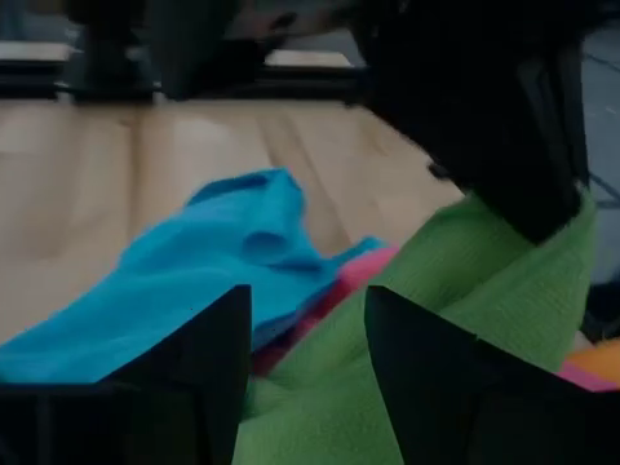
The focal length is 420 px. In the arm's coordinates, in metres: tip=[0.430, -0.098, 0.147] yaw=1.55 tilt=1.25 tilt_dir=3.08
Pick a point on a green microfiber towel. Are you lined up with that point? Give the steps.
Green microfiber towel: at (503, 284)
Going straight down, the gripper lands at: (283, 457)
Offset right in the image ≈ 0.059 m
Offset up in the image ≈ 0.015 m
Image right, in the arm's axes = (cos(yaw), sin(yaw)) = (cos(1.55), sin(1.55)) = (0.021, 1.000)
Image up, in the arm's axes = (-sin(yaw), cos(yaw)) = (-1.000, 0.021)
Move = offset right × image right + offset up × image up = 0.059 × (0.021, 1.000) + 0.015 × (-1.000, 0.021) = (-0.014, 0.059) m
New position = tip + move = (0.430, -0.098) + (-0.014, 0.059) = (0.416, -0.039) m
Distance to move = √((-0.014)² + 0.059²) = 0.061 m
Lined up (within 0.02 m)? 0.061 ≥ 0.02, so no
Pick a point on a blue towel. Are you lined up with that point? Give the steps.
Blue towel: at (233, 240)
Going straight down, the gripper lands at: (283, 457)
Offset right in the image ≈ -0.033 m
Offset up in the image ≈ 0.169 m
Image right, in the arm's axes = (cos(yaw), sin(yaw)) = (cos(1.55), sin(1.55)) = (0.021, 1.000)
Image up, in the arm's axes = (-sin(yaw), cos(yaw)) = (-1.000, 0.021)
Move = offset right × image right + offset up × image up = -0.033 × (0.021, 1.000) + 0.169 × (-1.000, 0.021) = (-0.170, -0.029) m
New position = tip + move = (0.430, -0.098) + (-0.170, -0.029) = (0.260, -0.127) m
Distance to move = √((-0.170)² + (-0.029)²) = 0.172 m
Lined up (within 0.02 m)? 0.172 ≥ 0.02, so no
